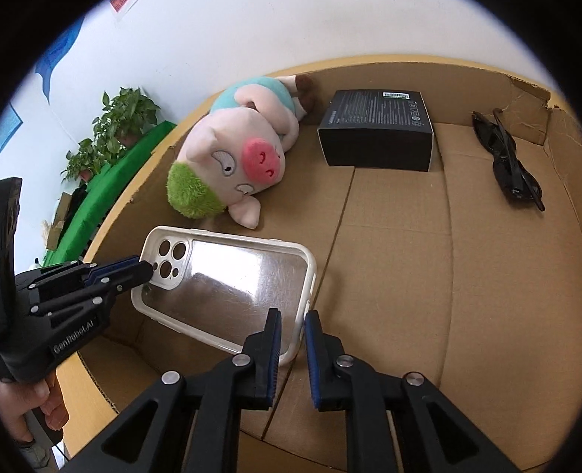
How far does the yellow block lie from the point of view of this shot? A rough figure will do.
I don't see a yellow block.
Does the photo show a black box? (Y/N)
Y
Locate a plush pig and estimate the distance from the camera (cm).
<245, 145>, 17 centimetres
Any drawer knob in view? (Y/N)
N
